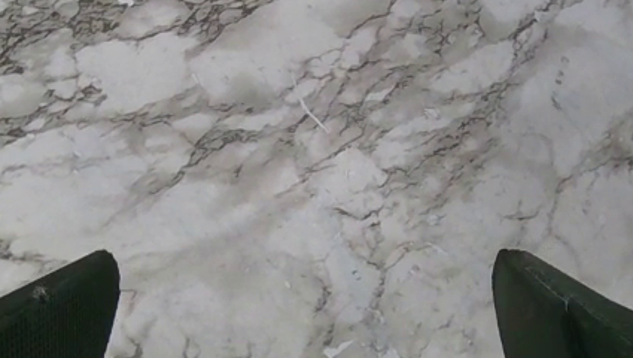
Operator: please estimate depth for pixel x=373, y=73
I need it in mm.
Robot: roughly 398 millimetres
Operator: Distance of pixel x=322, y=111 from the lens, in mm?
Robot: roughly 380 millimetres
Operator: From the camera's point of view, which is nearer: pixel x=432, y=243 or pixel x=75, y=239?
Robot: pixel x=75, y=239
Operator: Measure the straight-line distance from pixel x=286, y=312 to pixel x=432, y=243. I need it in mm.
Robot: roughly 99 millimetres
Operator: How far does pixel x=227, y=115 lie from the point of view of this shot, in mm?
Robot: roughly 361 millimetres
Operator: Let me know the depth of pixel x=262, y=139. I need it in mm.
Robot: roughly 364 millimetres
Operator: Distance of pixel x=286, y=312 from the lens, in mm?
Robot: roughly 346 millimetres
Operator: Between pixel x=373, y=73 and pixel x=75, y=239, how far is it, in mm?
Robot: roughly 196 millimetres
